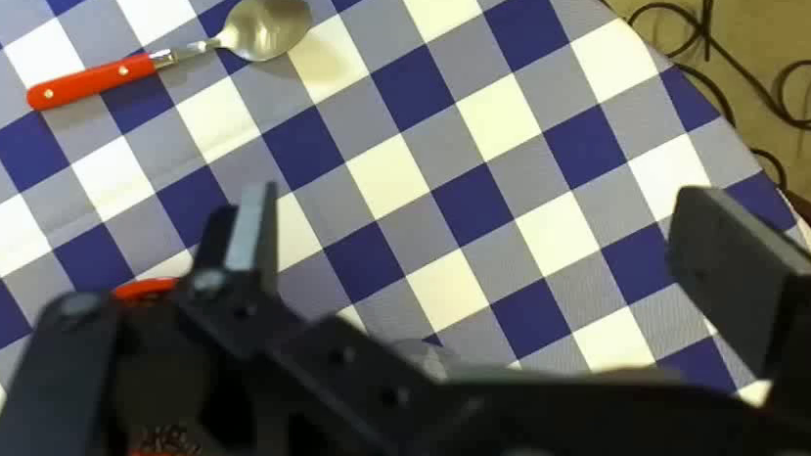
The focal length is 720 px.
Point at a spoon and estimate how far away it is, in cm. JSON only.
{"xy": [268, 21], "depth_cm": 44.4}
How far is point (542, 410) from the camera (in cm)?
9.0
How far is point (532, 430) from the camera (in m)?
0.082
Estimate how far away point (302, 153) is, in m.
0.470
